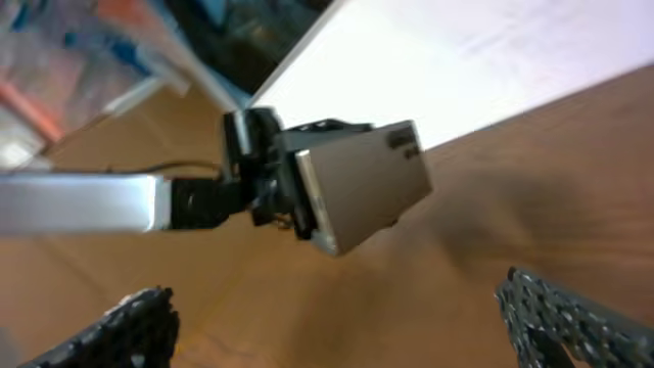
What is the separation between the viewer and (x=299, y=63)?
0.786 m

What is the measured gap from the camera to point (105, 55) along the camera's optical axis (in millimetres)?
910

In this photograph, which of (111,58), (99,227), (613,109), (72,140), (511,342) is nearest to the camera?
(511,342)

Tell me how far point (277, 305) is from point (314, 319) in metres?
0.152

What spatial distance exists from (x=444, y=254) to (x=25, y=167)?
3.127ft

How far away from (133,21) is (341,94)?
0.680 metres

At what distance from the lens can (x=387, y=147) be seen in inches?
11.31

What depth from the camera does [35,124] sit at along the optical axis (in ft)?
2.666

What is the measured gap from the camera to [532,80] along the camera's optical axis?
529 mm

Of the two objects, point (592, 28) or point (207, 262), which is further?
point (207, 262)

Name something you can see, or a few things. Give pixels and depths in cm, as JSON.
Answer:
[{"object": "phone", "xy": [364, 184], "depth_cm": 25.7}]

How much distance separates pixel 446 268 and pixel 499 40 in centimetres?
37.3

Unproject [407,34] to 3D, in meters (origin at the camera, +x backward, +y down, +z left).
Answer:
(-0.592, -0.266, -0.149)

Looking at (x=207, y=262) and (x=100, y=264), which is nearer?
(x=100, y=264)

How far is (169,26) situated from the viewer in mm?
1010

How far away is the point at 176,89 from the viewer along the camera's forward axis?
100.3cm

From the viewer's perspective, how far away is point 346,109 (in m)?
0.799

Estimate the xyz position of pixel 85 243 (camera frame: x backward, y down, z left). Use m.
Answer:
(-0.834, 0.155, 0.606)
